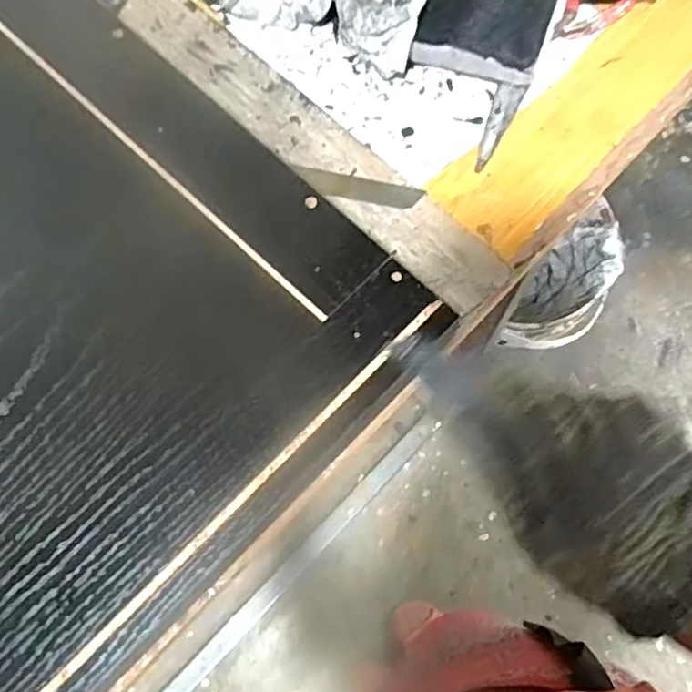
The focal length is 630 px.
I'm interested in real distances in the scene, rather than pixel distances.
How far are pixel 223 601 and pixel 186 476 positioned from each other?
935 mm

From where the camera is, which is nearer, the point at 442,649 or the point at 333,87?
the point at 333,87

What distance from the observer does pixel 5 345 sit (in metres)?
0.353

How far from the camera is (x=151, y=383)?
341mm

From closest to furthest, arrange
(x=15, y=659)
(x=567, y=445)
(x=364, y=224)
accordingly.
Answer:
1. (x=567, y=445)
2. (x=15, y=659)
3. (x=364, y=224)

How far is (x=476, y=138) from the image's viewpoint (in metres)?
0.447

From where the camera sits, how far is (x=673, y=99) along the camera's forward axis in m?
0.469

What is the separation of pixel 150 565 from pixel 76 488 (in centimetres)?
6.1

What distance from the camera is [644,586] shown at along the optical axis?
0.792ft

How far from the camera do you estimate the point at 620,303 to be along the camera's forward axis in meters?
1.264

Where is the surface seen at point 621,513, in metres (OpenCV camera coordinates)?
(0.109, 0.067, 0.237)

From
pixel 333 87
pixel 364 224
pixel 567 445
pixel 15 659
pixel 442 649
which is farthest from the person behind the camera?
pixel 442 649

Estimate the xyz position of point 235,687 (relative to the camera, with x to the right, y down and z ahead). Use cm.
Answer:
(-19.7, 61.5, 110.6)

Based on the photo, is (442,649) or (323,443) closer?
(323,443)

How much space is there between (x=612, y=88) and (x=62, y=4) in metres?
0.373

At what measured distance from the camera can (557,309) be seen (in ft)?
3.462

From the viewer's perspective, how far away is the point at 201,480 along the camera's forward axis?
30.9 centimetres

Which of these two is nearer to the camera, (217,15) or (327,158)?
(327,158)

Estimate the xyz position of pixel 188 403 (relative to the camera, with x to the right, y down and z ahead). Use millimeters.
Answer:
(-81, 31, 336)

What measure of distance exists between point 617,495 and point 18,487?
11.26 inches

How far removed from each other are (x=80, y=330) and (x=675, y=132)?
148.7 centimetres

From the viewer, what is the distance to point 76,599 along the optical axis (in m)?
0.294

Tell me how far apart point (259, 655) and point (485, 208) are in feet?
3.227
